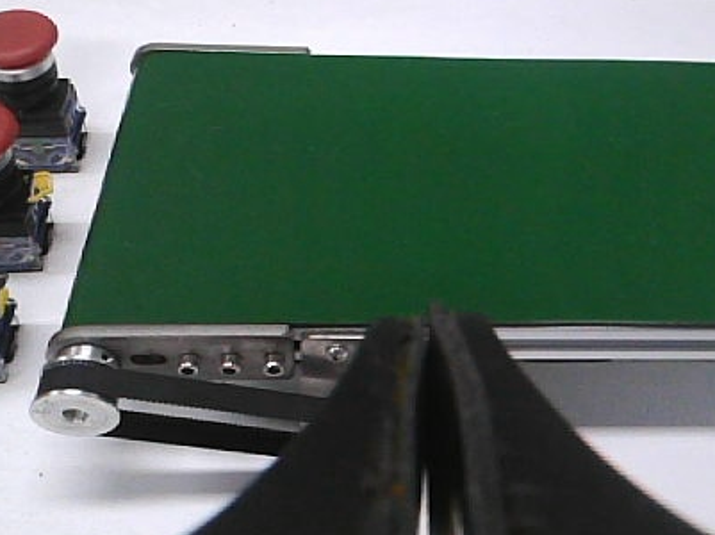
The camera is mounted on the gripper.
Looking at this photo, is the surface at 148,204 farther from the camera than the surface at 268,493?
a) No b) Yes
b
what is distance of the surface at 195,116 to the camera
a) 0.371 meters b) 0.568 meters c) 0.158 meters d) 0.243 meters
a
How far off is the surface at 207,182 from whoever took this picture?
a) 0.348 meters b) 0.242 meters
a
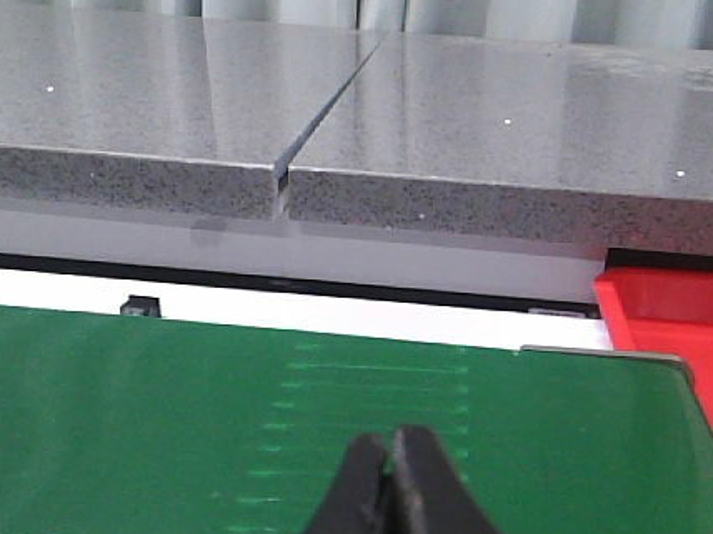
Looking at this photo, is the surface at 377,526 farther from the camera than the surface at 522,45?
a) Yes b) No
b
what is distance of the surface at 478,288 to the camera
a) 0.298 meters b) 0.575 meters c) 0.154 meters d) 0.080 meters
b
How far off is the surface at 522,155 from whoever took this picture?
a) 0.585 meters b) 0.272 meters c) 0.126 meters
a
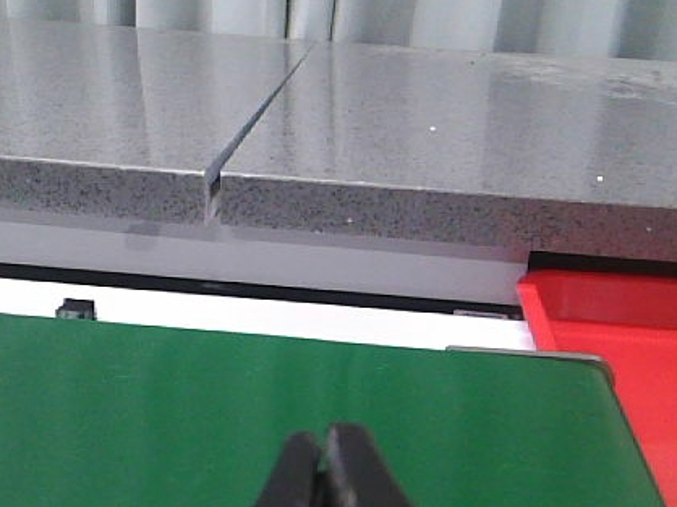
Looking at this photo, is the surface at 431,190 farther from the camera than the surface at 4,331?
a) No b) Yes
b
what is distance of the surface at 519,60 to the camera
a) 1.716 meters b) 1.047 meters
b
How far off is the surface at 342,472 from whoever took this picture?
a) 0.610 meters b) 0.179 meters c) 0.330 meters d) 0.097 meters
d
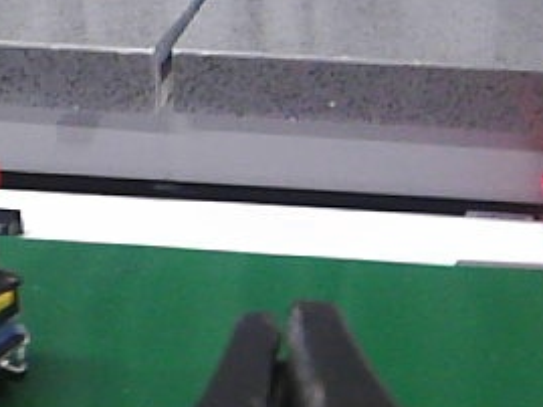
Looking at this photo, is the surface at 475,248 farther from the camera than the surface at 487,399?
a) Yes b) No
a
what is distance of the surface at 11,389 to the camera
a) 0.320 meters b) 0.081 meters c) 0.161 meters
a
How far off is the surface at 340,113 from whoever took this picture?
a) 0.992 meters b) 1.811 meters c) 0.543 meters
c
